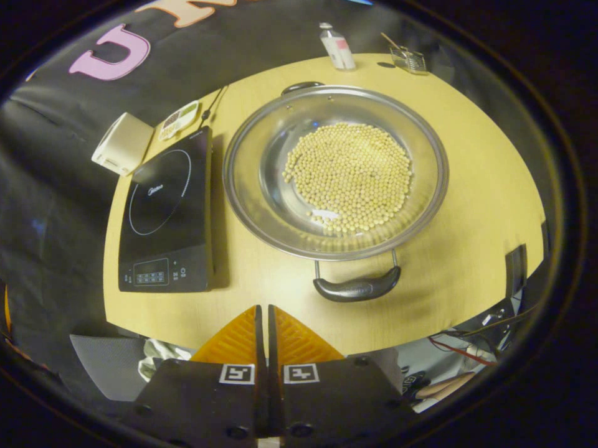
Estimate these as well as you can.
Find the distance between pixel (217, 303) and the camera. 268 millimeters.
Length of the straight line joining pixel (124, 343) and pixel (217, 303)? 903 millimeters.
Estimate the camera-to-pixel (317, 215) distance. 265 millimeters.
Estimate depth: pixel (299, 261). 261 millimeters.
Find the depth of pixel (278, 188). 281 millimeters.
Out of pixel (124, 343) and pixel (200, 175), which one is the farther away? Pixel (124, 343).
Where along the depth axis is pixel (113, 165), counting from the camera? 400 millimeters.
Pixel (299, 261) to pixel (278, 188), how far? 119 millimeters.
